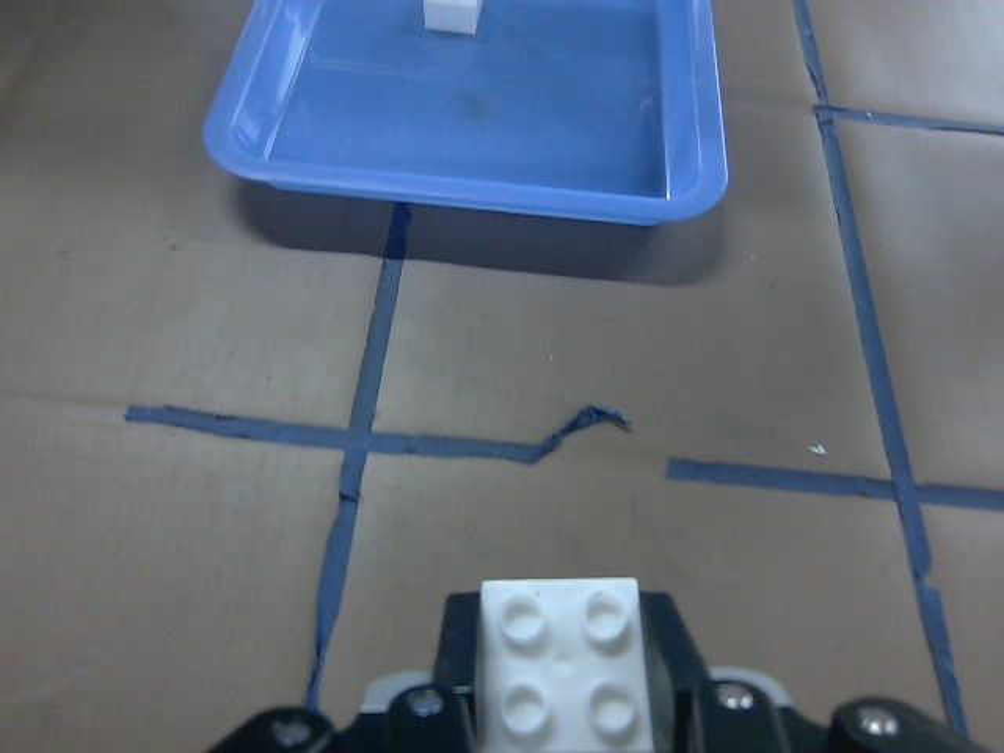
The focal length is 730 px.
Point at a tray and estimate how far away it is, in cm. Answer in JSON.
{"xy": [576, 109], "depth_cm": 43.3}
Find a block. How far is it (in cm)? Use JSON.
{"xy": [562, 686], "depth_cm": 13.7}
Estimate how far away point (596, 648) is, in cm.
14.0
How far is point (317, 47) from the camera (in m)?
0.449
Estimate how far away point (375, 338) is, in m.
0.345
